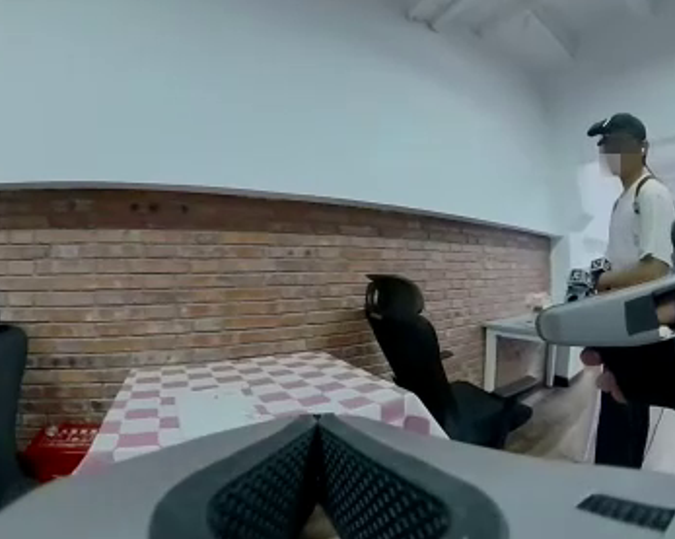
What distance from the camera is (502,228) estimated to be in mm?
2104

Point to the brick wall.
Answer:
(177,288)

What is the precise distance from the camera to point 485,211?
179.9cm

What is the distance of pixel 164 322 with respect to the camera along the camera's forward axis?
1.00 m

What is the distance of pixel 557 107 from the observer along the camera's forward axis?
2.49m

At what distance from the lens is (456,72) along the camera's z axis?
177.9 cm

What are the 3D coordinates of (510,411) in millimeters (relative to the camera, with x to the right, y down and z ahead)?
(725, 584, 1067)

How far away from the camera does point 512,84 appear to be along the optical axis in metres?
2.22

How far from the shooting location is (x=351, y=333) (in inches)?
55.32

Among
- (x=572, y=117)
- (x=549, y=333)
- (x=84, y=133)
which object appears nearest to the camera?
(x=549, y=333)

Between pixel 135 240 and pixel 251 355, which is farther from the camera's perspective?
pixel 251 355

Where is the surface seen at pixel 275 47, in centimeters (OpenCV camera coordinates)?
(-26.6, -100.8, 112.8)

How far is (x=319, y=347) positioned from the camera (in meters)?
1.32

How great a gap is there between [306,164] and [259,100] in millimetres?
334

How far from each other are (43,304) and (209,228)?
704 mm

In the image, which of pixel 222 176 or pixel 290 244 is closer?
pixel 222 176

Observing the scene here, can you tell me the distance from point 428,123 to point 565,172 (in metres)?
2.00

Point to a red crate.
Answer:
[59,446]

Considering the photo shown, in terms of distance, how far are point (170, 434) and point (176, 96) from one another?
1.12 meters
